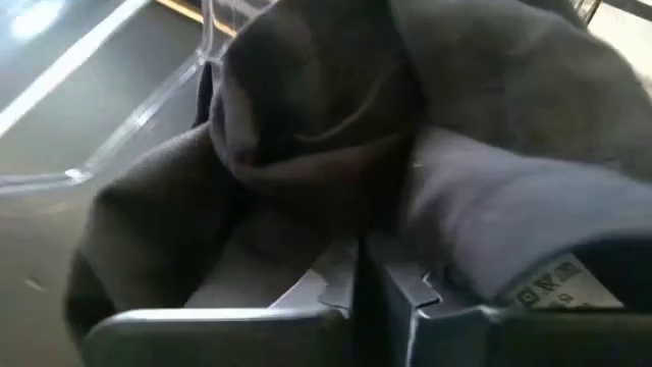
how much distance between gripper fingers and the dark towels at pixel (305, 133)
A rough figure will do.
about 4 cm

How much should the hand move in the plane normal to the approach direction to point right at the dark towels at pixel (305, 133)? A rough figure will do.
left: 2 cm; up: 3 cm

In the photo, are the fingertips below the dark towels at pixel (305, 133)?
yes

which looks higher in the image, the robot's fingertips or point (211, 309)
the robot's fingertips

